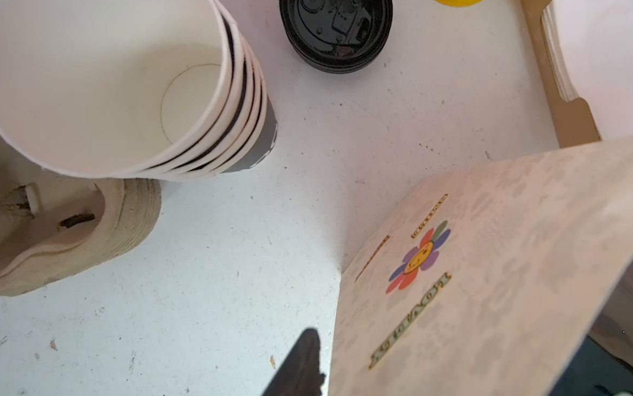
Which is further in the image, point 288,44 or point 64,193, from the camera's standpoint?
point 288,44

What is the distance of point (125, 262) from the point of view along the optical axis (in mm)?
333

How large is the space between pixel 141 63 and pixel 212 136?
93 mm

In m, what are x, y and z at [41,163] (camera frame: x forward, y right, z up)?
(0.153, -0.097, 0.014)

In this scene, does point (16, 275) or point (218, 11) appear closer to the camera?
point (218, 11)

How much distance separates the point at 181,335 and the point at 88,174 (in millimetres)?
209

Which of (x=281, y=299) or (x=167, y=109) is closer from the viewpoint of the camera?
(x=167, y=109)

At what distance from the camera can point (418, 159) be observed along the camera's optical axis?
0.32 meters

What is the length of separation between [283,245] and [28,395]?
8.22 inches

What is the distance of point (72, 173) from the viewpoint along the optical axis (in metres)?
0.15

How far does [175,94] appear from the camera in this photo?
0.26 metres

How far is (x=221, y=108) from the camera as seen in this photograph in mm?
160

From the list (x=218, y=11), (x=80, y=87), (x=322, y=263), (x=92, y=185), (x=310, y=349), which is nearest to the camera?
(x=310, y=349)

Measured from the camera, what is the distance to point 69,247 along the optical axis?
24.1 cm

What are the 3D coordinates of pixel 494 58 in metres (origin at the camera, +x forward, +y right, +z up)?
(0.309, 0.171, 0.124)

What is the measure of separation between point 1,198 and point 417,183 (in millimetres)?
289

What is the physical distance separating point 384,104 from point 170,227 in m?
0.20

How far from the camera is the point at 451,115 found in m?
0.31

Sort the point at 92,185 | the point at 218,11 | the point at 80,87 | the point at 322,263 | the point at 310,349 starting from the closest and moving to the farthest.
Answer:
the point at 310,349
the point at 218,11
the point at 80,87
the point at 92,185
the point at 322,263

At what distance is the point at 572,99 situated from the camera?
10.55 inches

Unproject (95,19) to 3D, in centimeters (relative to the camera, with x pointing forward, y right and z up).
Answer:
(18.3, -10.0, 7.9)

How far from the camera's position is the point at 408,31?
31.5 centimetres

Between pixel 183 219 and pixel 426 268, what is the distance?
239 millimetres
